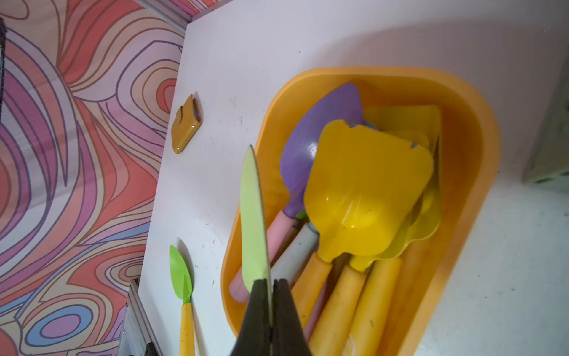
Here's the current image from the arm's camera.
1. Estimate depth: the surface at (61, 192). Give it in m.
0.470 m
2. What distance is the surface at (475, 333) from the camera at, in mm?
140 mm
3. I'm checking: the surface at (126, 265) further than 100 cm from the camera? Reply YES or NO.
NO
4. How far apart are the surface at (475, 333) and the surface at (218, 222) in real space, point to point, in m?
0.322 m
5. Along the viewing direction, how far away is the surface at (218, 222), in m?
0.352 m
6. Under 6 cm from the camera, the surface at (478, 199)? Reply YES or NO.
NO
